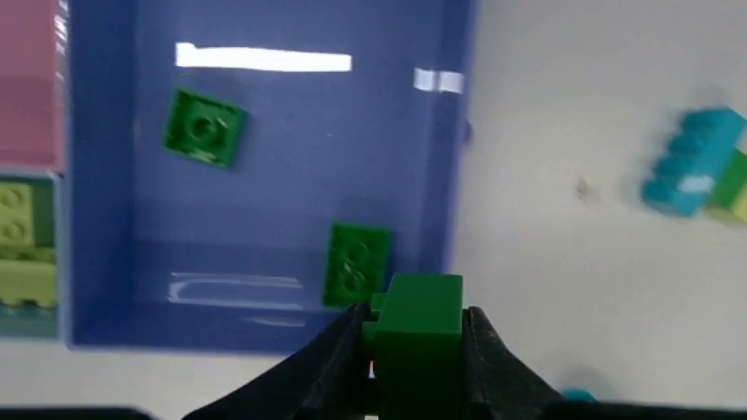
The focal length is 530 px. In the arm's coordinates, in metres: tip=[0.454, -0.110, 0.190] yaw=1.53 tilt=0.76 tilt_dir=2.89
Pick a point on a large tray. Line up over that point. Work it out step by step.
Large tray: pixel (312, 7)
Where the gripper would land: (407, 317)
Error right in the picture ≈ -0.026 m
Error up in the picture ≈ 0.130 m
Picture right, in the arm's axes = (cos(yaw), sin(yaw)) = (cos(1.53), sin(1.53)) = (0.041, 0.999)
Picture up, in the arm's axes = (-sin(yaw), cos(yaw)) = (-0.999, 0.041)
Move = error right * picture right + error up * picture up = -0.026 * (0.041, 0.999) + 0.130 * (-0.999, 0.041) = (-0.131, -0.021) m
Goal = tip + move = (0.454, -0.110) + (-0.131, -0.021) = (0.323, -0.131) m
Distance to move = sqrt((-0.131)^2 + (-0.021)^2) = 0.133 m
Lined up already (within 0.02 m)? 0.133 >= 0.02, so no
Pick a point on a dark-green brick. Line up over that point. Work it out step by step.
Dark-green brick: pixel (420, 399)
Where the gripper would land: (407, 317)
Error right in the picture ≈ -0.002 m
Error up in the picture ≈ -0.011 m
Picture right, in the arm's axes = (cos(yaw), sin(yaw)) = (cos(1.53), sin(1.53)) = (0.041, 0.999)
Picture up, in the arm's axes = (-sin(yaw), cos(yaw)) = (-0.999, 0.041)
Move = error right * picture right + error up * picture up = -0.002 * (0.041, 0.999) + (-0.011) * (-0.999, 0.041) = (0.011, -0.002) m
Goal = tip + move = (0.454, -0.110) + (0.011, -0.002) = (0.465, -0.112) m
Distance to move = sqrt(0.011^2 + (-0.002)^2) = 0.011 m
Lined up already (within 0.02 m)? 0.011 < 0.02, so yes
